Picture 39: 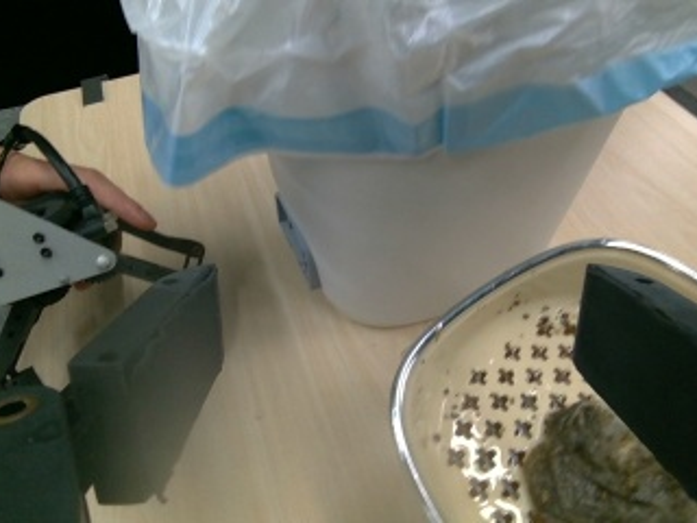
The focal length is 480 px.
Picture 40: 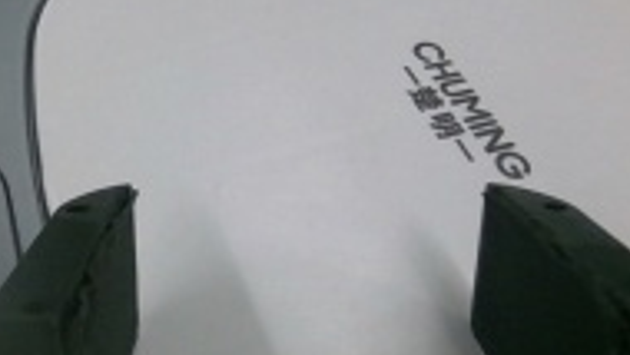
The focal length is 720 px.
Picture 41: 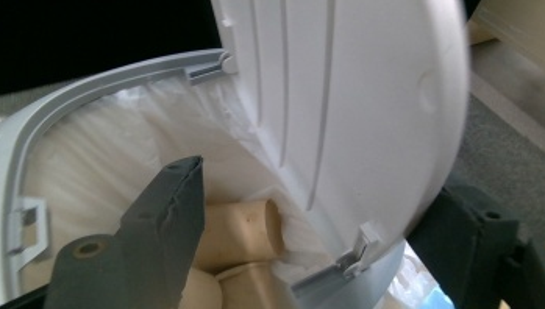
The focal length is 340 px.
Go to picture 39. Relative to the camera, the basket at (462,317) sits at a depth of 18.2 cm.
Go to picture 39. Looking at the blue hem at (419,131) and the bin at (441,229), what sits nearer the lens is the blue hem.
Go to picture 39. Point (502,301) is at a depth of 19.5 cm.
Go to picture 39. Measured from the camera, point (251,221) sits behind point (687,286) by 19.5 cm.
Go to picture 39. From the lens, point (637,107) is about 44.5 cm away.
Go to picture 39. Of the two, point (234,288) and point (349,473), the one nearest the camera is point (349,473).
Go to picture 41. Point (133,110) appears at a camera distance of 22.5 cm.
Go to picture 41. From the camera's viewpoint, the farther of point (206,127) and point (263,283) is point (263,283).
